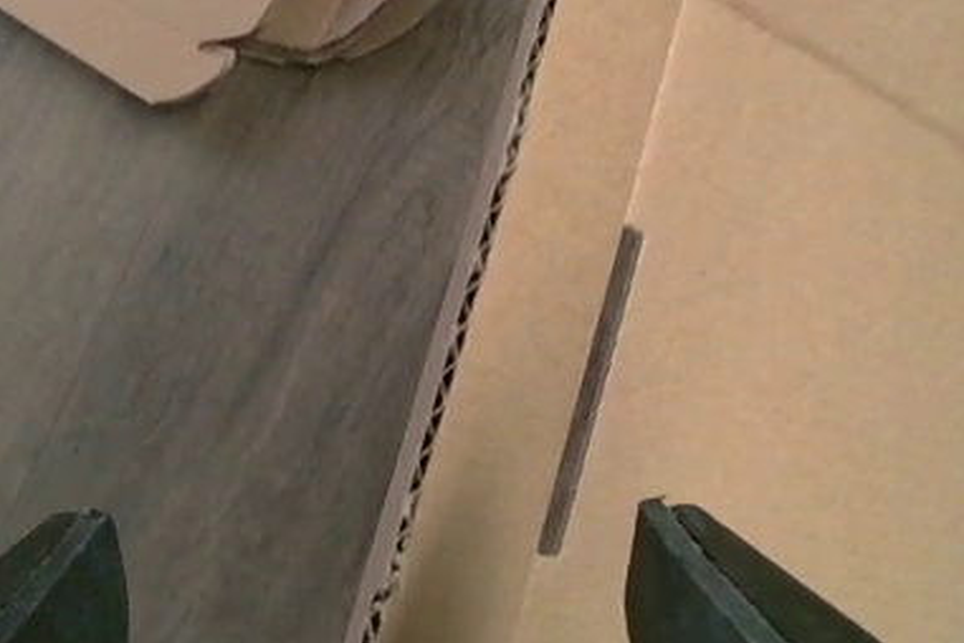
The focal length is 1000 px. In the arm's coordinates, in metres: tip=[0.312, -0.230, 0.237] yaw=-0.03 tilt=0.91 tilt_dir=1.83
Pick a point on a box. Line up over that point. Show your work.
Box: pixel (886, 350)
Where the gripper would land: (483, 591)
Offset right in the image ≈ 0.062 m
Offset up in the image ≈ 0.042 m
Image right, in the arm's axes = (cos(yaw), sin(yaw)) = (cos(-0.03), sin(-0.03)) = (1.000, -0.030)
Image up, in the arm's axes = (-sin(yaw), cos(yaw)) = (0.030, 1.000)
Move = offset right · image right + offset up · image up = 0.062 · (1.000, -0.030) + 0.042 · (0.030, 1.000) = (0.063, 0.040) m
New position = tip + move = (0.312, -0.230) + (0.063, 0.040) = (0.375, -0.190) m
Length of the move = √(0.063² + 0.040²) = 0.075 m
Lined up before the move (within 0.02 m)? 0.075 ≥ 0.02, so no
